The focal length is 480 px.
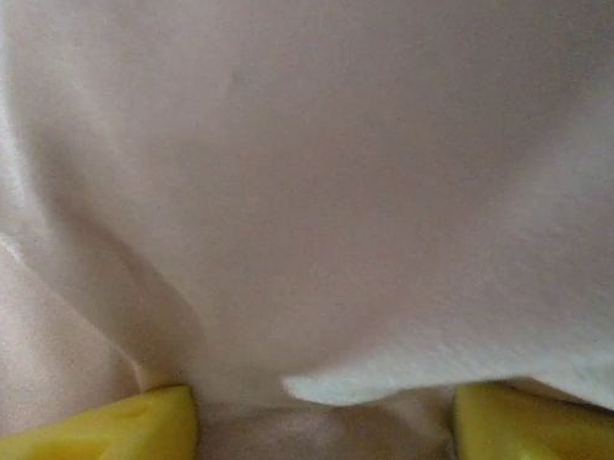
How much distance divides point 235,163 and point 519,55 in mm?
51

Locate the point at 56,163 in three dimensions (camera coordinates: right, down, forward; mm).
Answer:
(-52, -14, 99)

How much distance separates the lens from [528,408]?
7.6cm

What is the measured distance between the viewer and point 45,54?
9.2 centimetres

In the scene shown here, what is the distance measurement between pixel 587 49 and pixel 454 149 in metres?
0.024

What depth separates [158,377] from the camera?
0.307 ft

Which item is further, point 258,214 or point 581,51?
point 258,214

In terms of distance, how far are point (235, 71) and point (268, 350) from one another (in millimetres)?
52

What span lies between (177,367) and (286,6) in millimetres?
69

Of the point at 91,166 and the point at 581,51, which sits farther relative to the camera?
the point at 91,166

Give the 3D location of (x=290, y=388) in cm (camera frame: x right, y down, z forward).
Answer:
(-0.3, 2.9, 8.8)

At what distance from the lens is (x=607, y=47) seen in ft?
0.224

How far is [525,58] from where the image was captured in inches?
2.82

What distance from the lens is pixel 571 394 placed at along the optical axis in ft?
0.254

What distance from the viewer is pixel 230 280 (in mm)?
96

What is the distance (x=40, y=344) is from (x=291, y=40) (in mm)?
87

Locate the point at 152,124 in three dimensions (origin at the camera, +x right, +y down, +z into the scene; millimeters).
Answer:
(-29, -20, 91)

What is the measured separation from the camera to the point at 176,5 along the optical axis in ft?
0.270

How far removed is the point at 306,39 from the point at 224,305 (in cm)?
5.3

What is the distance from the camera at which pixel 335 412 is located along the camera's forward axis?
87 mm
